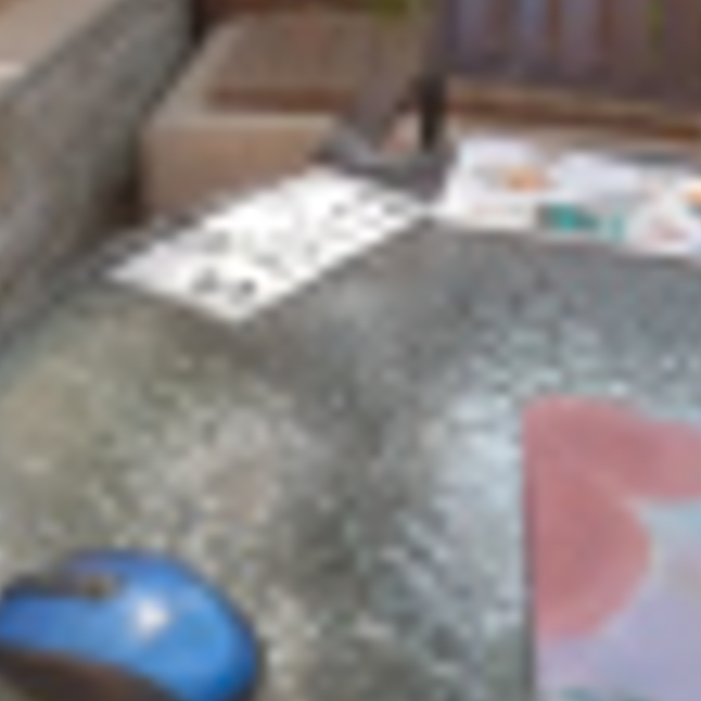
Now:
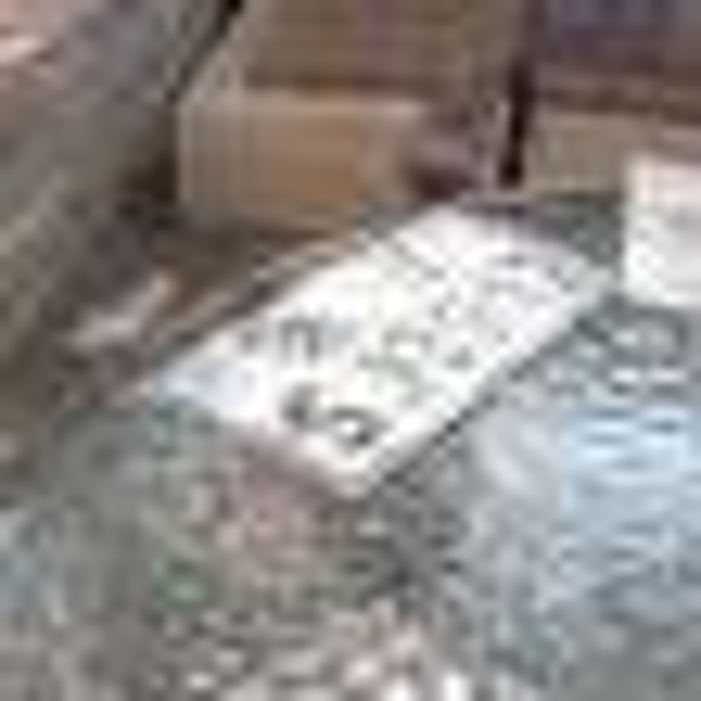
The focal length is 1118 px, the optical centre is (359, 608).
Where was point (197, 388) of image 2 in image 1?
[136, 276]
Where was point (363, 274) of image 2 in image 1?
[257, 208]
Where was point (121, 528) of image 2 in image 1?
[93, 343]
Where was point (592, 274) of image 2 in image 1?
[413, 205]
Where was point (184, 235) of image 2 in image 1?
hidden
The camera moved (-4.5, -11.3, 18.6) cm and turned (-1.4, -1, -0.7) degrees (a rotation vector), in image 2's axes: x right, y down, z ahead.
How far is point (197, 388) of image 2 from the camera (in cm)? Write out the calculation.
Match in image 1: (136, 276)
Lens distortion: too large to triangulate
Estimated depth ≈ 35.5 cm
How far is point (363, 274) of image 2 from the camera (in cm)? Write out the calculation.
Match in image 1: (257, 208)
Lens distortion: too large to triangulate
Estimated depth ≈ 40.8 cm
